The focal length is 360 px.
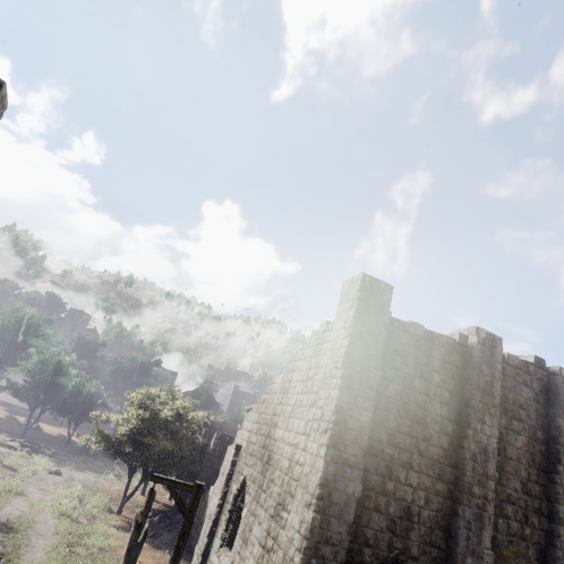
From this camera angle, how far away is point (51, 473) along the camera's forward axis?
86.8ft

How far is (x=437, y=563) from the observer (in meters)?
10.6

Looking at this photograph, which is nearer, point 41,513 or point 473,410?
point 473,410

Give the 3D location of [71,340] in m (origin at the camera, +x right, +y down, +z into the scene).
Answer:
(-34.40, 9.70, 59.54)

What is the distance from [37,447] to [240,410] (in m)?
21.0

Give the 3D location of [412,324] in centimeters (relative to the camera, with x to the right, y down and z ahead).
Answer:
(466, 153, 1277)

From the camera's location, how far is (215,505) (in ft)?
56.5

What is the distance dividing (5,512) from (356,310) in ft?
64.2

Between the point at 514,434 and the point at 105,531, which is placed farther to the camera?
the point at 105,531

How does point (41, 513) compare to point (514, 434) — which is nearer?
point (514, 434)

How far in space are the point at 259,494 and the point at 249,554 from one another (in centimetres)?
194

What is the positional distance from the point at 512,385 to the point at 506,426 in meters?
1.56

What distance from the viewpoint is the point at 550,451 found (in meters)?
13.2

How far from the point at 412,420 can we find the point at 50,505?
1908 cm

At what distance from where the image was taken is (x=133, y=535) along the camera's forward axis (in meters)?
12.4

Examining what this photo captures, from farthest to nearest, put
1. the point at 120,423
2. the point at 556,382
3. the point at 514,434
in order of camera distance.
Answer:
the point at 120,423 > the point at 556,382 > the point at 514,434

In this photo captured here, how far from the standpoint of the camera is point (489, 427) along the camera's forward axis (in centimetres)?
1216

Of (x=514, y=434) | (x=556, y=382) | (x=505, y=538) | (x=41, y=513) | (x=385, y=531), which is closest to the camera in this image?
(x=385, y=531)

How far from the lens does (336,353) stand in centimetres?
1170

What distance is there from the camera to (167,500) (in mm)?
29613

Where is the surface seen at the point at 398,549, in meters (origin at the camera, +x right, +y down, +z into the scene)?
(3.44, 7.92, 10.35)

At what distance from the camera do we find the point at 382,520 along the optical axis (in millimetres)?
10446

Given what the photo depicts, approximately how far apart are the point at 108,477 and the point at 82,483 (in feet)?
15.0
